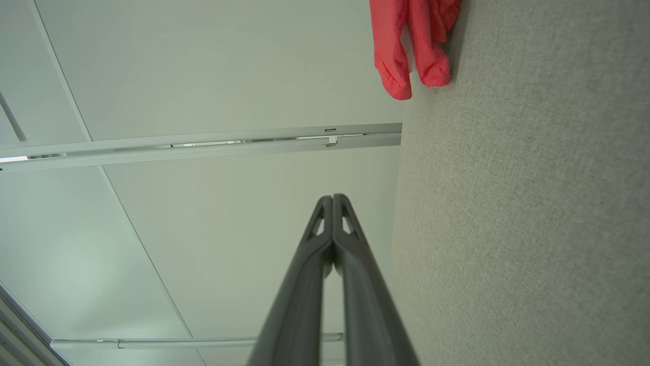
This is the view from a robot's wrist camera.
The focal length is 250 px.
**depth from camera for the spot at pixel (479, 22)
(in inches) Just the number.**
6.4

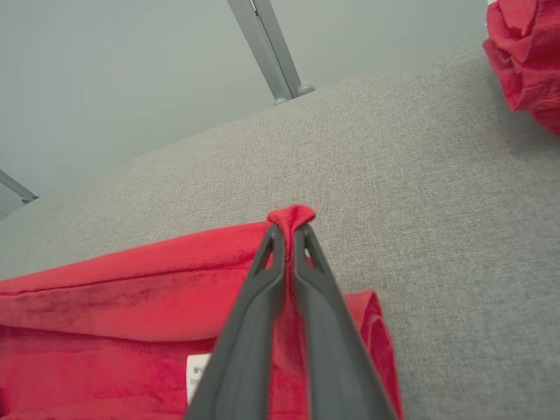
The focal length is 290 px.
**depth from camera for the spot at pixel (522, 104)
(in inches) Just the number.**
5.3

